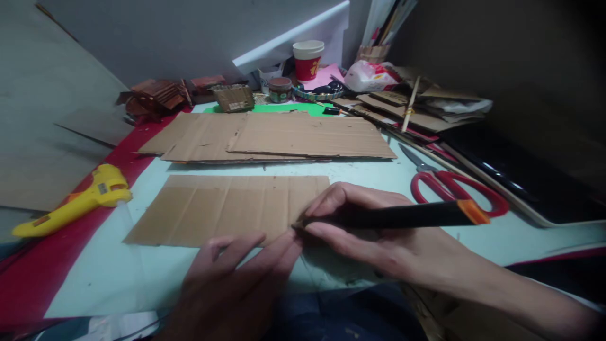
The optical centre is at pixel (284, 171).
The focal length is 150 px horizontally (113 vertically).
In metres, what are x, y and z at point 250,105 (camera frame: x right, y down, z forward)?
(-0.084, -0.213, 0.361)

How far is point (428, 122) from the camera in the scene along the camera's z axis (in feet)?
0.793

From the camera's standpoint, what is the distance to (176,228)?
0.174 m

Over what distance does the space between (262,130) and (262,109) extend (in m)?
0.158

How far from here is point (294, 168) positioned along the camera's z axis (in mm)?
236

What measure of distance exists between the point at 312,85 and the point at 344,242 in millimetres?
483

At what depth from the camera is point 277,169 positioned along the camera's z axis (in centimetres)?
23.9

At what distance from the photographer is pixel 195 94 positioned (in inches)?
16.65

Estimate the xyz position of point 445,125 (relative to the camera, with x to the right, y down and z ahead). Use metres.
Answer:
(0.254, -0.095, 0.233)

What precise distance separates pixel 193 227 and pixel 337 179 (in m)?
0.204

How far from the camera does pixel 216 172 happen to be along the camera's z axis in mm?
237

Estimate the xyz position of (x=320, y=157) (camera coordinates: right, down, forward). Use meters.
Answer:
(0.056, -0.027, 0.229)

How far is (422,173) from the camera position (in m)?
0.206

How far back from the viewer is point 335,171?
0.229 metres

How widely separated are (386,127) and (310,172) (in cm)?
20.9

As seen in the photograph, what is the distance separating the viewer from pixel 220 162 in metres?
0.230
